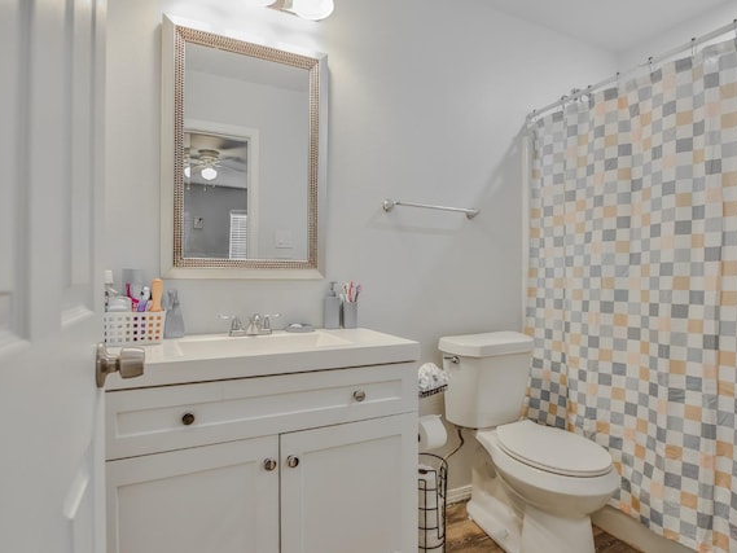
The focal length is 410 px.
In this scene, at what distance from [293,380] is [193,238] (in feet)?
2.32

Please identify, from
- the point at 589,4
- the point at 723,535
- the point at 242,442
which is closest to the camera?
the point at 242,442

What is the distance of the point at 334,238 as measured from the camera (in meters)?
1.76

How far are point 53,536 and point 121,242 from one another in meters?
1.24

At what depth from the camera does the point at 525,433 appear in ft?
5.69

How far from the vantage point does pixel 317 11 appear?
5.20ft

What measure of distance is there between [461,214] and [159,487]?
169 cm

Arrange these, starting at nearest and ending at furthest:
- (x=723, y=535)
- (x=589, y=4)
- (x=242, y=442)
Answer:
(x=242, y=442) → (x=723, y=535) → (x=589, y=4)

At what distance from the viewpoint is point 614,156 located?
1785 millimetres

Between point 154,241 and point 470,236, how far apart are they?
1.45 meters

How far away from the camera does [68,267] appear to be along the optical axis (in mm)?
409

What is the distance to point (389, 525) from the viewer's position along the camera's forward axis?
1.32 metres

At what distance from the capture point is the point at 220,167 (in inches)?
61.6

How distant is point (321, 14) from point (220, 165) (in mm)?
711

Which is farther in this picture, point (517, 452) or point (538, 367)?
point (538, 367)

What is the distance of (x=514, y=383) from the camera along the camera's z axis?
6.18 ft

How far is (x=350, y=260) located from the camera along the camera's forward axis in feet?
5.89

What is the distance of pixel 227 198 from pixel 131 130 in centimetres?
39

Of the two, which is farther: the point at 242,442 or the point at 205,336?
the point at 205,336

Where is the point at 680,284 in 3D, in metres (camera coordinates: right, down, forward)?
(1.16, 0.03, 1.55)

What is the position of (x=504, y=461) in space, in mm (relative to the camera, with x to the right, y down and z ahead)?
(529, 722, 1600)

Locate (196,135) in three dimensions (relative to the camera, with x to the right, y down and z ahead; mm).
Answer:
(-648, -531, 1519)

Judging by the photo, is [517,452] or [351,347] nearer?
[351,347]
